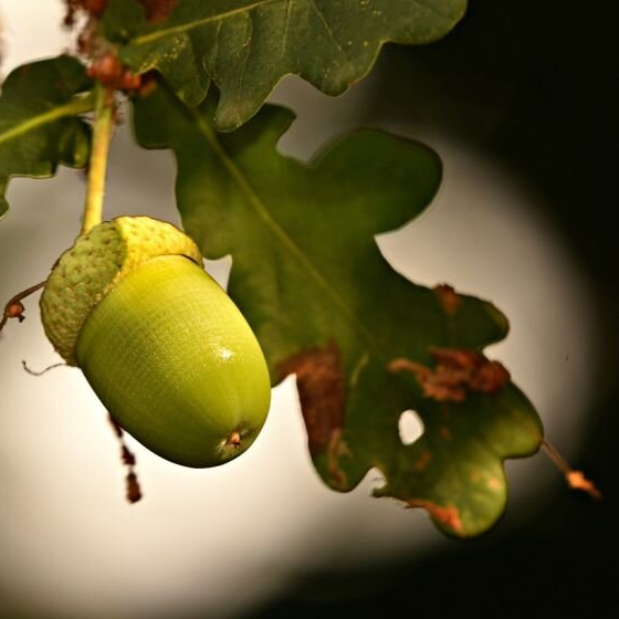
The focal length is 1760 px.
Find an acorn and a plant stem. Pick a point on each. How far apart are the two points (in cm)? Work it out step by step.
Acorn: at (158, 341), depth ≈ 17.3 cm
Plant stem: at (98, 156), depth ≈ 19.0 cm
Offset across the image ≈ 2.1 cm
Depth offset = 19.0 - 17.3 = 1.7 cm
Straight-line distance = sqrt(offset across the image^2 + depth offset^2) = sqrt(2.1^2 + 1.7^2) = 2.7 cm
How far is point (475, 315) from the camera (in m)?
0.205
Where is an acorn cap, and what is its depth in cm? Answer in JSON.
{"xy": [103, 272], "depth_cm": 18.1}
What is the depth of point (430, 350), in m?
0.206
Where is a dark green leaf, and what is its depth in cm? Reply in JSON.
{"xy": [347, 302], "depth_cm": 20.3}
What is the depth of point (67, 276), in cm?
18.1
